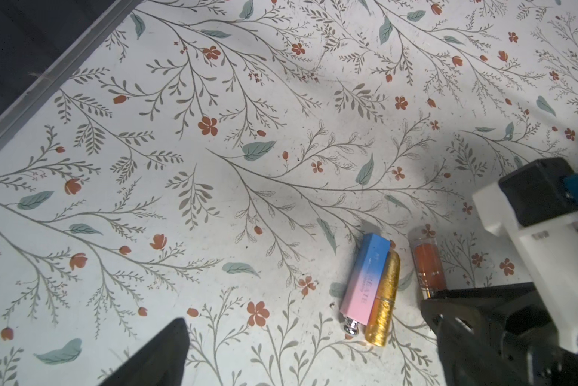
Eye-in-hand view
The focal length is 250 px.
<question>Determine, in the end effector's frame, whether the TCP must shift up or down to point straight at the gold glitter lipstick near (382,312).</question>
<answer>Down</answer>
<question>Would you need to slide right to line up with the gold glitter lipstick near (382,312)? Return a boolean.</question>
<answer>True</answer>
